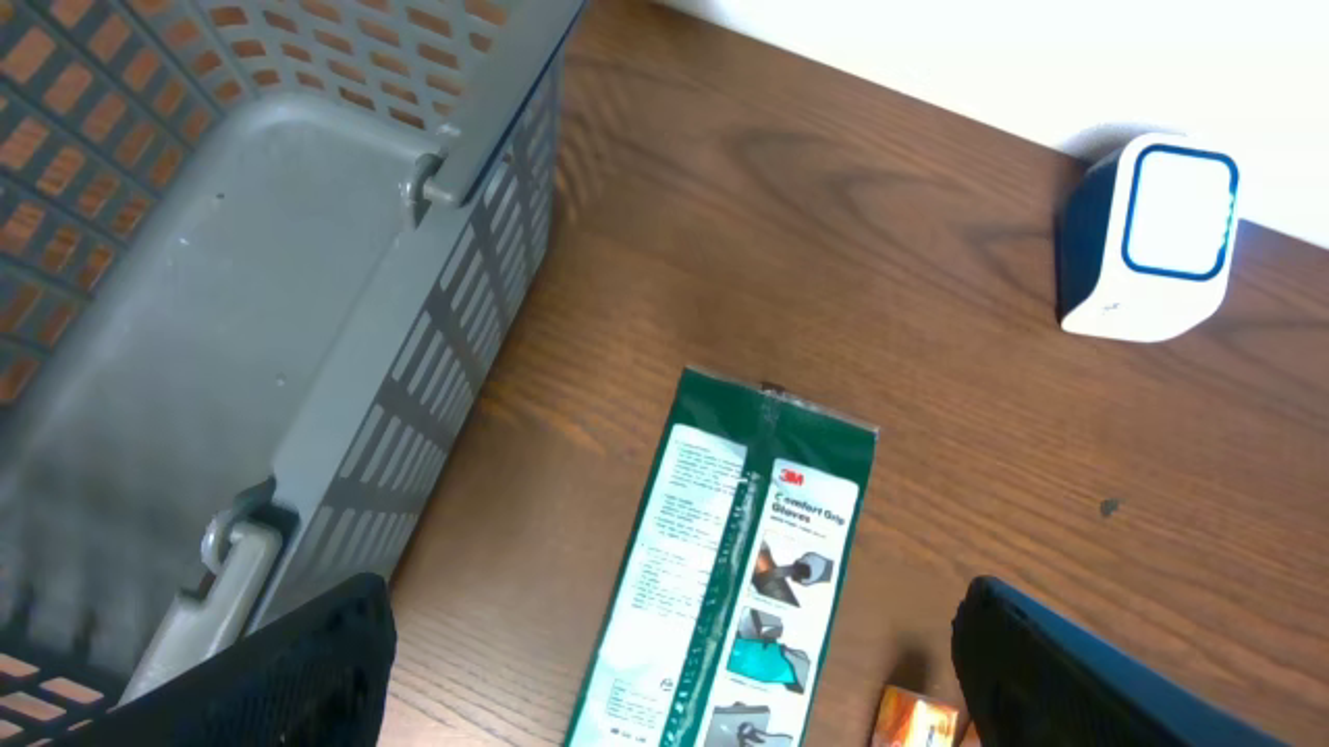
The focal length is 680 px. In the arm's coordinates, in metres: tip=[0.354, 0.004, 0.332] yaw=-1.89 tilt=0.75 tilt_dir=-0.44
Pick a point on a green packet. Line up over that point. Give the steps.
Green packet: at (709, 656)
Going straight down, the gripper lands at: (602, 579)
Offset right in the image ≈ 0.065 m
Offset up in the image ≈ -0.044 m
Image right, in the arm's axes = (cos(yaw), sin(yaw)) = (cos(-1.89), sin(-1.89)) = (-0.314, -0.949)
Image up, in the arm's axes = (-sin(yaw), cos(yaw)) = (0.949, -0.314)
Move = offset right × image right + offset up × image up = 0.065 × (-0.314, -0.949) + (-0.044) × (0.949, -0.314) = (-0.062, -0.048) m
Goal = tip + move = (0.354, 0.004) + (-0.062, -0.048) = (0.292, -0.044) m
Distance to move = √((-0.062)² + (-0.048)²) = 0.078 m
Lined up already (within 0.02 m)? 0.078 ≥ 0.02, so no
